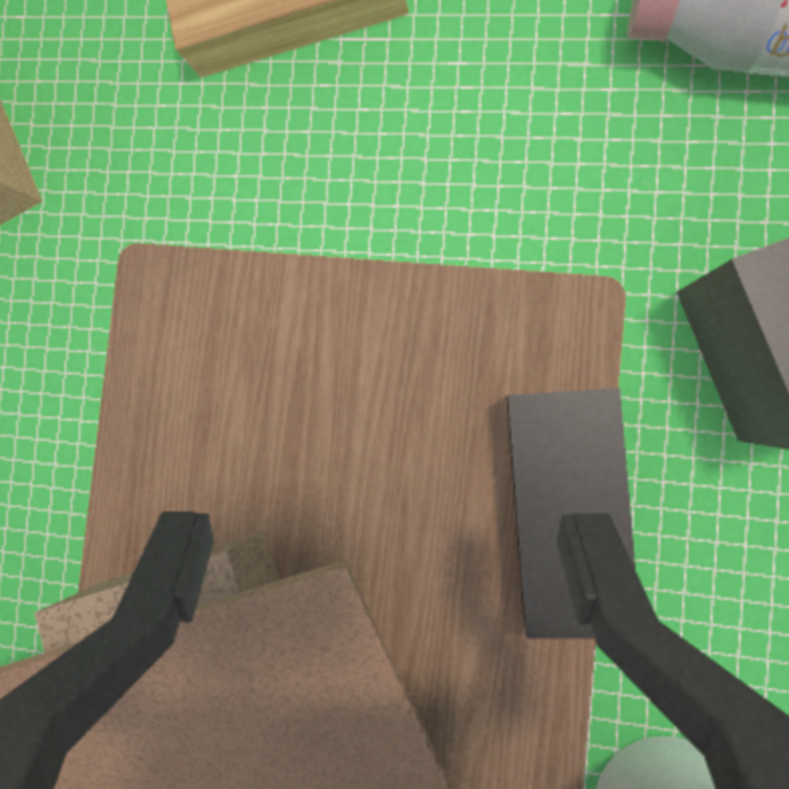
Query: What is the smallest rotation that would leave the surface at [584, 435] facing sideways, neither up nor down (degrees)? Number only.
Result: 90
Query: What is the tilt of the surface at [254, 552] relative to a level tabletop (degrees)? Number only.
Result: 90
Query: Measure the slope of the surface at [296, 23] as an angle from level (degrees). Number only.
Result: 89
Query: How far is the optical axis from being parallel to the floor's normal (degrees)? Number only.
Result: 8
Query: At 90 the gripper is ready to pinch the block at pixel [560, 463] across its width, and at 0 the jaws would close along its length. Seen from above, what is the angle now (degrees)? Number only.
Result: 86
